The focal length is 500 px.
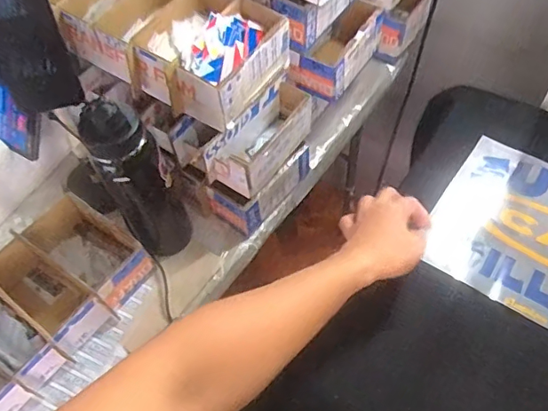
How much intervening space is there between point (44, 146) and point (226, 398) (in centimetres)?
61.0

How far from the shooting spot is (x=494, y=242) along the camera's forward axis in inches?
23.56

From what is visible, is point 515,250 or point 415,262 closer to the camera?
point 415,262

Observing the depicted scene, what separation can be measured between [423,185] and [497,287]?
0.544 ft

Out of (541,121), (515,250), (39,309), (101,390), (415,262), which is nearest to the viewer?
(101,390)

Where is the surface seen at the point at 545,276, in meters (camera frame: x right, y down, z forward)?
(0.322, 0.084, 0.572)

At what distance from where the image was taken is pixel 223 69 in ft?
2.222

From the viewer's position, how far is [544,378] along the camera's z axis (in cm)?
51.5

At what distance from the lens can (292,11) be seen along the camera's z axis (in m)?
0.714

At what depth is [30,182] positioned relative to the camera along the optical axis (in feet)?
2.815

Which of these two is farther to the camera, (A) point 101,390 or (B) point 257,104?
(B) point 257,104

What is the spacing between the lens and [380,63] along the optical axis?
955mm

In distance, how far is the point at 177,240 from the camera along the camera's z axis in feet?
2.561

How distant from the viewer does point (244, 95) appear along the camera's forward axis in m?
0.681

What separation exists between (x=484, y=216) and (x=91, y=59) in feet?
1.976

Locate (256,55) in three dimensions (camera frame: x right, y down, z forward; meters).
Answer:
(-0.021, -0.189, 0.659)

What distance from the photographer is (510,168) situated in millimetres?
655

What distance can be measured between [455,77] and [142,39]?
0.624 m

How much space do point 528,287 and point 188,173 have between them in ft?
1.568

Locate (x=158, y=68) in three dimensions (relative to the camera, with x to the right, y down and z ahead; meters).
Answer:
(-0.154, -0.182, 0.704)

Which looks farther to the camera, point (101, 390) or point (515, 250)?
point (515, 250)

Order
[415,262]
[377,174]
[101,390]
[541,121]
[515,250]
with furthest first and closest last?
1. [377,174]
2. [541,121]
3. [515,250]
4. [415,262]
5. [101,390]

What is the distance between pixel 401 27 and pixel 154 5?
16.67 inches
